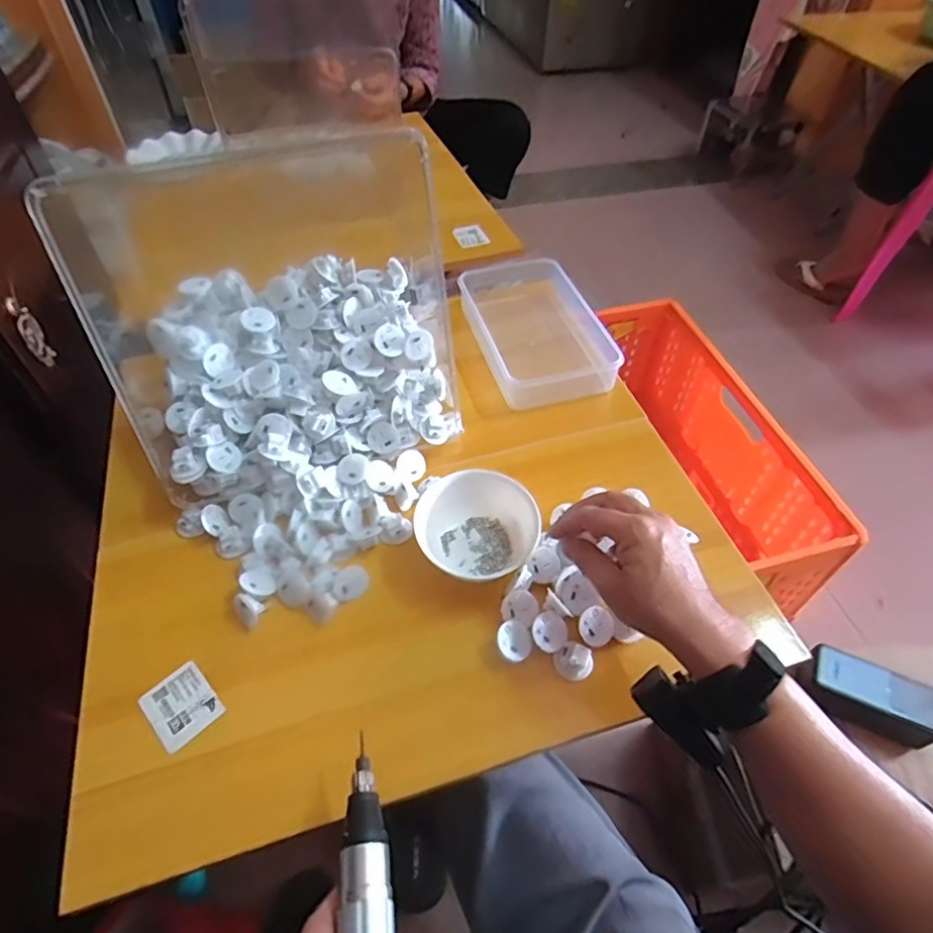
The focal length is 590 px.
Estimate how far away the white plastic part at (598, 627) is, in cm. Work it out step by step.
Edges: (596, 605), (596, 649)
Physical span ≈ 3.9 cm
Apparent span = 649 − 605 = 44 px
Depth = focal length × physical span ÷ apparent span = 590 × 3.9 ÷ 44 = 52.3 cm
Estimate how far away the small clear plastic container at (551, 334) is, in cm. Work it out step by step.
Edges: (505, 261), (571, 400)
Physical span ≈ 20.3 cm
Apparent span = √((571 − 505)² + (400 − 261)²) = 154 px
Depth = focal length × physical span ÷ apparent span = 590 × 20.3 ÷ 154 = 77.8 cm
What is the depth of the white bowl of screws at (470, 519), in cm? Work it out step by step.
Edges: (412, 525), (542, 525)
Physical span ≈ 12.9 cm
Apparent span = 542 − 412 = 130 px
Depth = focal length × physical span ÷ apparent span = 590 × 12.9 ÷ 130 = 58.5 cm
